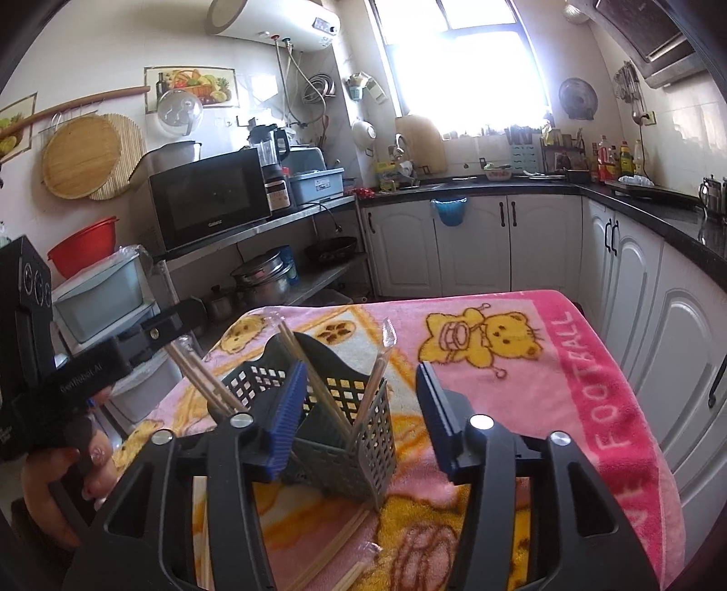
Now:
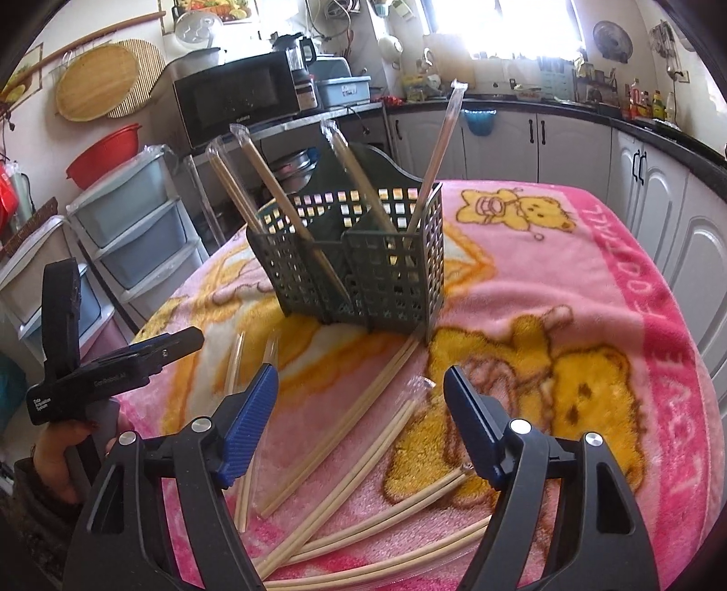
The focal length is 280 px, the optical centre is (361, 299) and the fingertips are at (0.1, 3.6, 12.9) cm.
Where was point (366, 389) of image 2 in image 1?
[323, 550]
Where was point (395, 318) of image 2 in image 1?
[346, 492]
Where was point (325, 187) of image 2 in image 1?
[277, 364]
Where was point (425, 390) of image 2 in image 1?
[373, 553]
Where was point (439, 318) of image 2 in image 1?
[391, 484]
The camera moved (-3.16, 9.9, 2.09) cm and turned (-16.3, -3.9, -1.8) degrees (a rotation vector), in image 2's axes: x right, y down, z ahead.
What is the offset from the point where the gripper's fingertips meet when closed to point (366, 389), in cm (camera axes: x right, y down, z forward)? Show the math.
Match in image 1: (323, 550)
Lens distortion: too large to triangulate
Depth ≈ 22.0 cm
Right of the camera ≈ 0.4 cm
Down from the camera ≈ 7.4 cm
Offset = (right, down, depth) − fingertips = (0.4, 7.4, 22.0) − (0.1, 3.6, 12.9) = (0.3, 3.8, 9.1) cm
Between the fingers? no
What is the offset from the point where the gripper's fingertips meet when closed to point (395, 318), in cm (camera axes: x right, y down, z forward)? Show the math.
Match in image 1: (346, 492)
Lens distortion: too large to triangulate
Depth ≈ 24.6 cm
Right of the camera = (x − centre x) × depth ÷ focal length = (395 − 361) × 24.6 ÷ 280 = 3.0 cm
Down from the camera = (y − centre y) × depth ÷ focal length = (318 − 299) × 24.6 ÷ 280 = 1.7 cm
Offset = (right, down, depth) − fingertips = (3.0, 1.7, 24.6) − (0.1, 3.6, 12.9) = (2.9, -1.9, 11.7) cm
Between the fingers? no
